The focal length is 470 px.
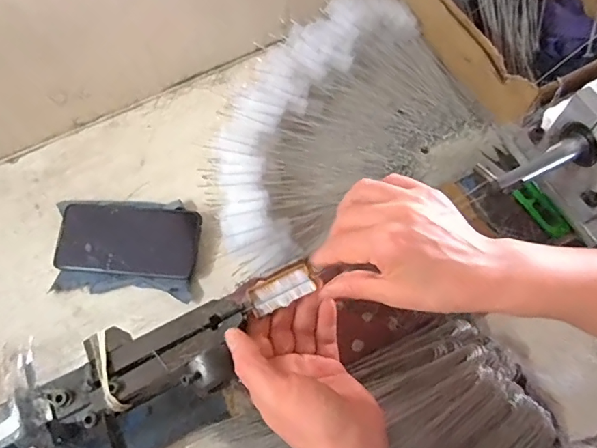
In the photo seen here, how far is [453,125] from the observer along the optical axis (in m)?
0.57

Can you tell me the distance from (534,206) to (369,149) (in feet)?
0.62

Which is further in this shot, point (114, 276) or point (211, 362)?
point (114, 276)

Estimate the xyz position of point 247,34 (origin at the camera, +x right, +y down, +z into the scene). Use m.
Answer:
(-0.067, -0.248, 0.611)

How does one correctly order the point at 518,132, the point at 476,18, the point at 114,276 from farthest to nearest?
the point at 476,18, the point at 114,276, the point at 518,132

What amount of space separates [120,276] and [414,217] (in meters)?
0.36

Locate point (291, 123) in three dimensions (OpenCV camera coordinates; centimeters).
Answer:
(-0.8, -11.6, 53.9)

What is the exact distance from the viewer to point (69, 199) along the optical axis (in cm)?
57.1

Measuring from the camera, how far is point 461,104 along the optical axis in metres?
0.57

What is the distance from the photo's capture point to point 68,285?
522 mm

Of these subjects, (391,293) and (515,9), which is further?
(515,9)

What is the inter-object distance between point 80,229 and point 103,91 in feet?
0.61

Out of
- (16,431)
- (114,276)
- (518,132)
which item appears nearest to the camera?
(16,431)

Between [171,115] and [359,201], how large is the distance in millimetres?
374

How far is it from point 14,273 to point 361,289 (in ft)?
1.41

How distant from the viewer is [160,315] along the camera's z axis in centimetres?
50.8

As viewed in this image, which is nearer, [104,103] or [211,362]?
[211,362]

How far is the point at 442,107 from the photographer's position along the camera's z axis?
0.57 metres

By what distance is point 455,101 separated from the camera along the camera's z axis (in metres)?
0.57

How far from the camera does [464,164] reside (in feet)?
1.86

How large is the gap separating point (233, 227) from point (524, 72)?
1.287 ft

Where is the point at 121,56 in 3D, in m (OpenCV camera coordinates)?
(-0.218, -0.206, 0.574)

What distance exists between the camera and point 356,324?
433 millimetres
